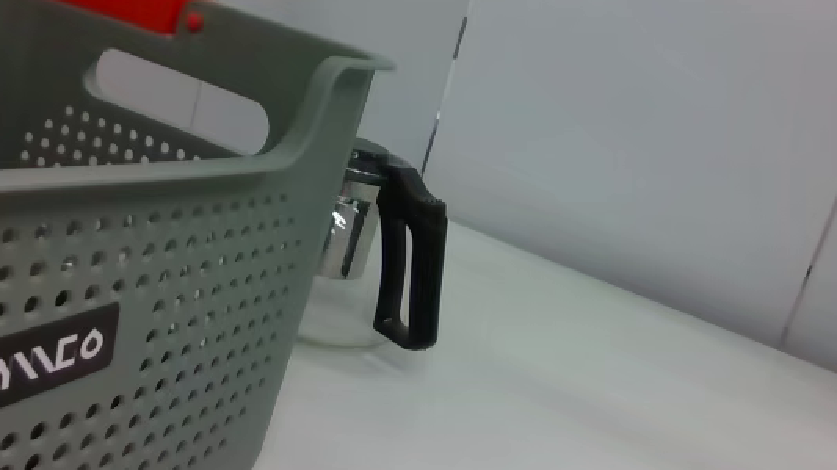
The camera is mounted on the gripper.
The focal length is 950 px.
Query: Could you tell me how long the black loop handle is in the real world in mm?
Result: 108 mm
